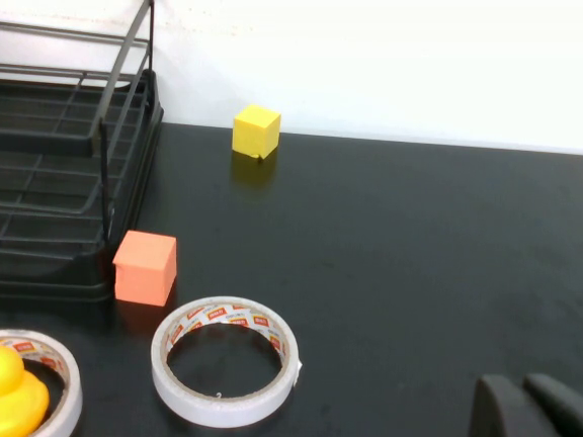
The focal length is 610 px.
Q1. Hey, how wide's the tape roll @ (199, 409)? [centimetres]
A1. Approx. 8.9 cm

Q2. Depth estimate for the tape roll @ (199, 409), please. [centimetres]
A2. Approx. 35.3 cm

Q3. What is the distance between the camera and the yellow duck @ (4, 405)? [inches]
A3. Approx. 13.4 in

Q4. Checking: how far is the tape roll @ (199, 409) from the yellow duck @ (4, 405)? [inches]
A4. Approx. 4.2 in

